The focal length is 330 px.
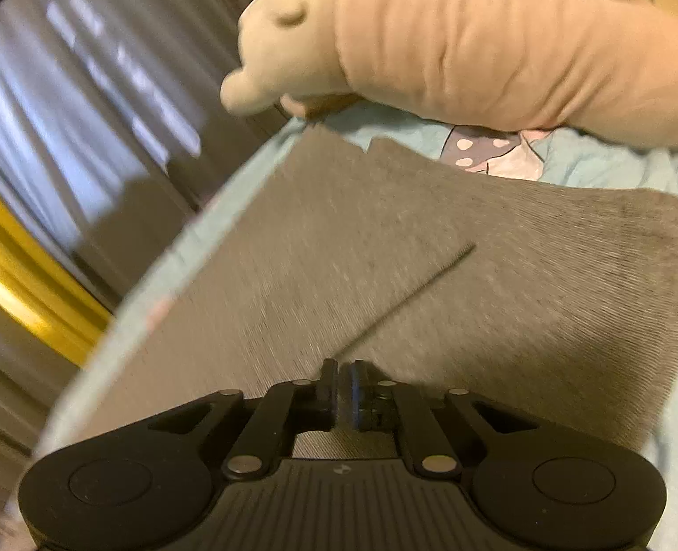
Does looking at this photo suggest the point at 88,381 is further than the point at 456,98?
Yes

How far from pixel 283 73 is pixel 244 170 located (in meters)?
0.192

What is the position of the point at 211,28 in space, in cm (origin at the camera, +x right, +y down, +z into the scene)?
(-45.9, -90.4, 88.3)

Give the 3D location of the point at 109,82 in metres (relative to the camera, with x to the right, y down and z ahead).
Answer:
(-0.751, -0.645, 0.750)

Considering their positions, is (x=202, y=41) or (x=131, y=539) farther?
(x=202, y=41)

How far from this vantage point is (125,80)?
785mm

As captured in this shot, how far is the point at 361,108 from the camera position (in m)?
0.368

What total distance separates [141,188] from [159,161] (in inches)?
4.34

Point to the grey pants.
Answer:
(382,263)

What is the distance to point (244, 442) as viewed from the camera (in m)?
0.062

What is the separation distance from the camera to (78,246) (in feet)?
2.732

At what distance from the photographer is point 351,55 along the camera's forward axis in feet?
0.830

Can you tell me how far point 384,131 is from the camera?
30.2cm

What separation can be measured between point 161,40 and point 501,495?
1.310m

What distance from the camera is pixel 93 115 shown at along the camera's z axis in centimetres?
75.3

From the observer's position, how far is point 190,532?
0.115ft

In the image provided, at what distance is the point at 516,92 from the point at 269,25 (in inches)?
9.40

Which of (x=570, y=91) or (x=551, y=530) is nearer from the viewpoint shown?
(x=551, y=530)
